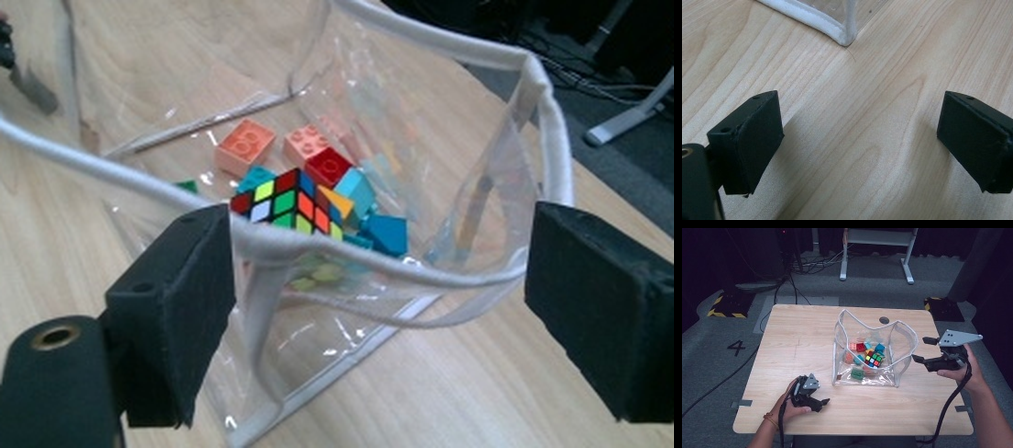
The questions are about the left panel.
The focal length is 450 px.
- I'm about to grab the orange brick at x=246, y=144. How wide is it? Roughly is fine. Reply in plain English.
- Around 54mm, I'd say.
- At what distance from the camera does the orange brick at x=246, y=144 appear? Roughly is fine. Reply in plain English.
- Maybe 372mm.
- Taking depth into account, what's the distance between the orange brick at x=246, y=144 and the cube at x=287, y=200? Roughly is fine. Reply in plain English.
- Best guess: 112mm.
